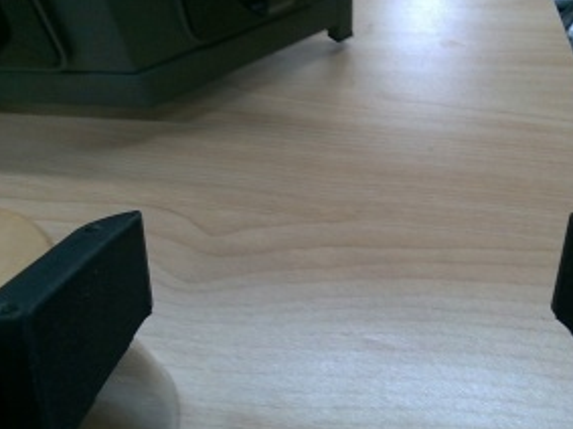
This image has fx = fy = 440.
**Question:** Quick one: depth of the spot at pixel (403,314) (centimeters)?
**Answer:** 17.3cm

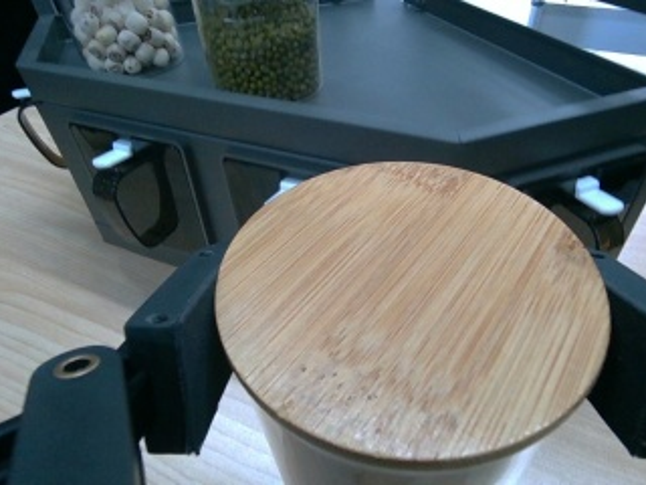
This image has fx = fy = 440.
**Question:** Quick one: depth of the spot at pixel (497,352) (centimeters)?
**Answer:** 6.3cm

